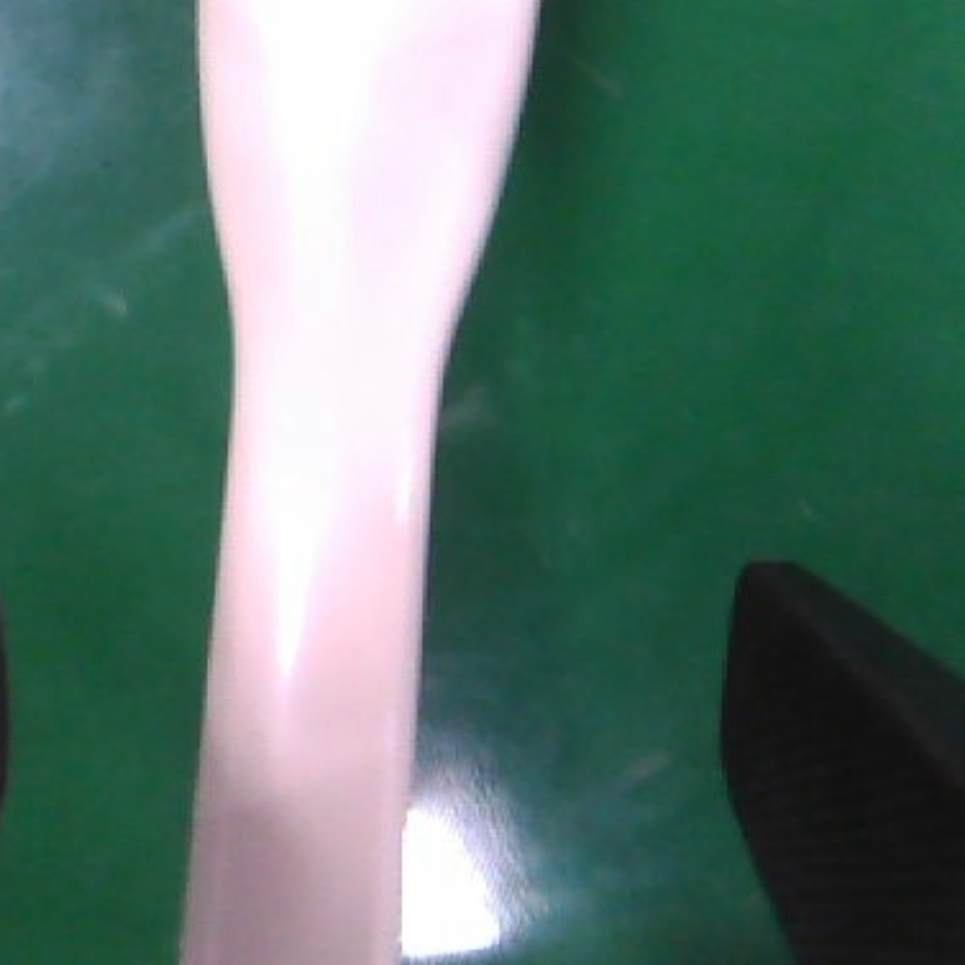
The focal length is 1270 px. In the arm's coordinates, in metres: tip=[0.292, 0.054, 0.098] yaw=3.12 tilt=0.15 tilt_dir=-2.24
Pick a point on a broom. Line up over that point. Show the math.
Broom: pixel (336, 415)
Spot straight below the gripper: (341, 554)
Offset right in the picture ~ -0.001 m
Offset up in the picture ~ 0.016 m
Picture right, in the arm's axes = (cos(yaw), sin(yaw)) = (cos(3.12), sin(3.12)) = (-1.000, 0.022)
Picture up, in the arm's axes = (-sin(yaw), cos(yaw)) = (-0.022, -1.000)
Move = offset right * picture right + offset up * picture up = -0.001 * (-1.000, 0.022) + 0.016 * (-0.022, -1.000) = (0.001, -0.016) m
New position = tip + move = (0.292, 0.054) + (0.001, -0.016) = (0.293, 0.038) m
Distance to move = sqrt(0.001**2 + (-0.016)**2) = 0.016 m
Lined up to begin with (within 0.02 m)? 0.016 < 0.02, so yes
